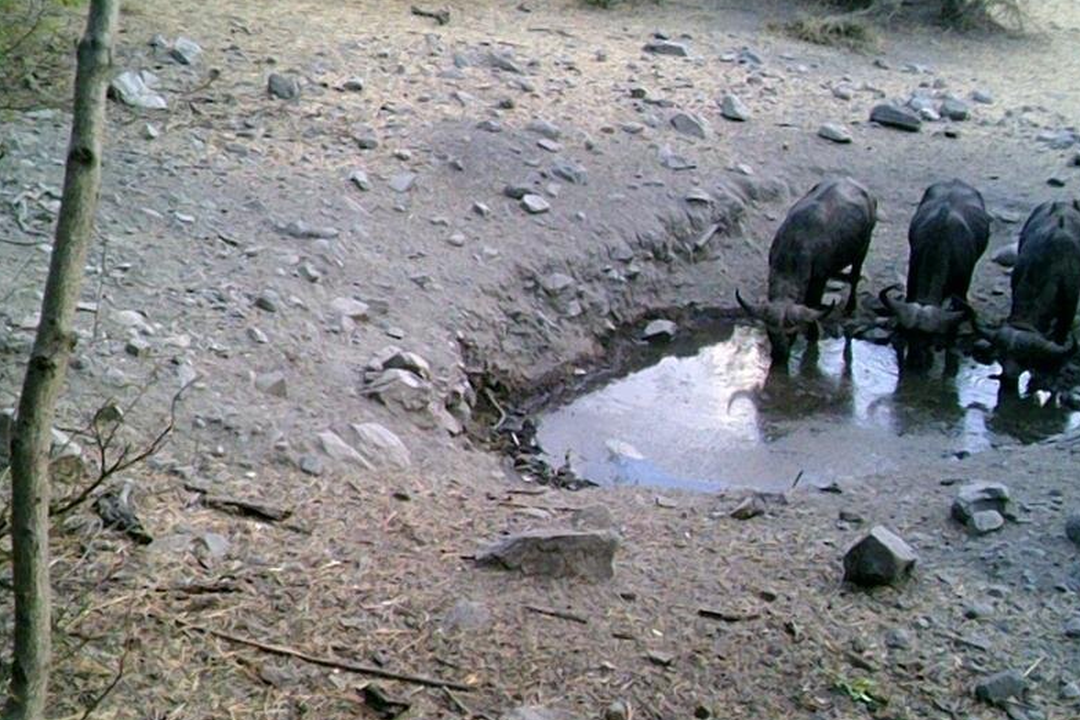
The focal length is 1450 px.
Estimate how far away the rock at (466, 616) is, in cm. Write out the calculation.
Edge pixels: (442, 615), (491, 615)
Real size ≈ 15.4 cm
Size in pixels = 491 - 442 = 49 px
Distance = focal length × real size / size in pixels = 1450 × 15.4 / 49 = 455.7 cm
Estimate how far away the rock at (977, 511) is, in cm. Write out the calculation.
Edge pixels: (950, 505), (1011, 505)
Real size ≈ 23.1 cm
Size in pixels = 1011 - 950 = 61 px
Distance = focal length × real size / size in pixels = 1450 × 23.1 / 61 = 549.1 cm
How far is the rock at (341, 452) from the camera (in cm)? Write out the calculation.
Edge pixels: (321, 431), (369, 470)
Real size ≈ 24.7 cm
Size in pixels = √((369 - 321)² + (470 - 431)²) = 62 px
Distance = focal length × real size / size in pixels = 1450 × 24.7 / 62 = 577.7 cm
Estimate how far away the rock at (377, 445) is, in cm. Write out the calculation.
Edge pixels: (350, 426), (410, 460)
Real size ≈ 28.4 cm
Size in pixels = √((410 - 350)² + (460 - 426)²) = 69 px
Distance = focal length × real size / size in pixels = 1450 × 28.4 / 69 = 596.8 cm
